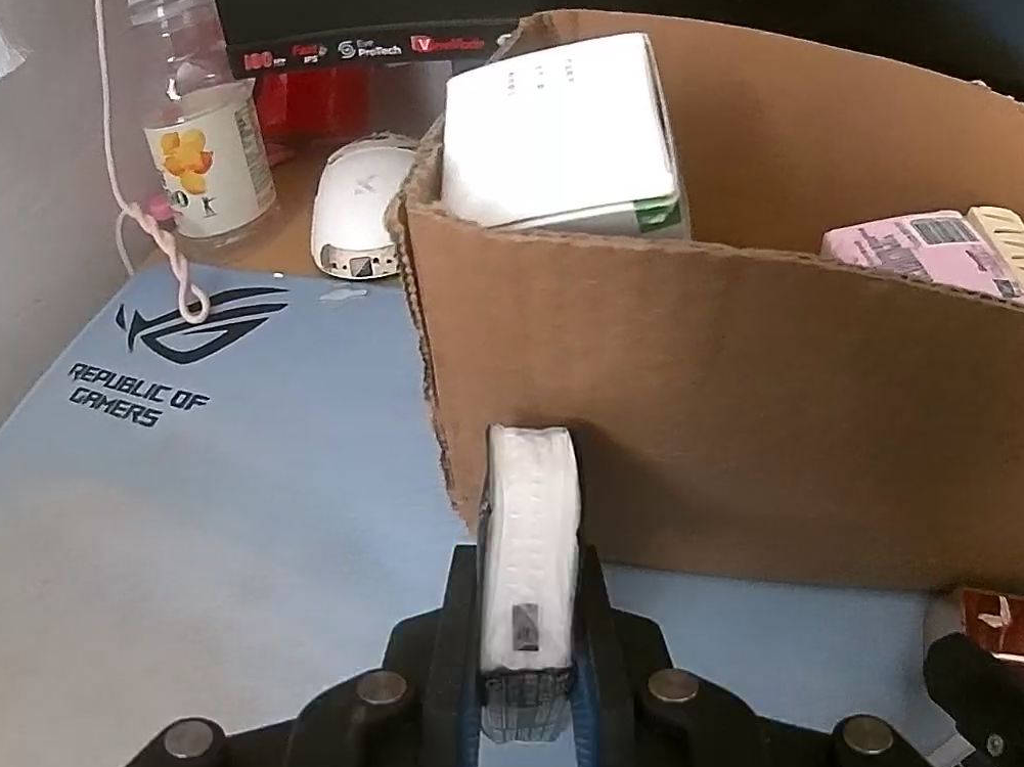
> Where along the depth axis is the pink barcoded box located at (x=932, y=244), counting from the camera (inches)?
approx. 7 inches
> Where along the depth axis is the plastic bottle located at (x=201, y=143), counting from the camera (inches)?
approx. 9 inches
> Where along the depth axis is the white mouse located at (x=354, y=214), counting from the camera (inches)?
approx. 10 inches
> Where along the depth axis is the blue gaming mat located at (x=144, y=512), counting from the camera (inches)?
approx. 7 inches
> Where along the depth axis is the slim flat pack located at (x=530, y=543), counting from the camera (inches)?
approx. 4 inches
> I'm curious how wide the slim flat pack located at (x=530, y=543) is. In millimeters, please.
approx. 15 millimeters
